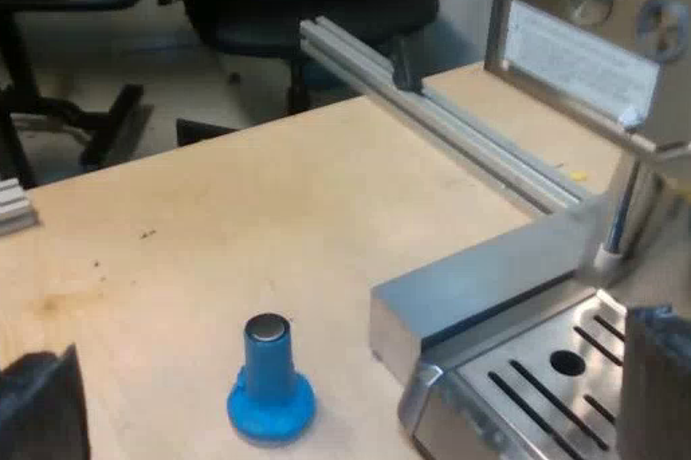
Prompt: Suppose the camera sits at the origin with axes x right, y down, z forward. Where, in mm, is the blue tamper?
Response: -35, 107, 454

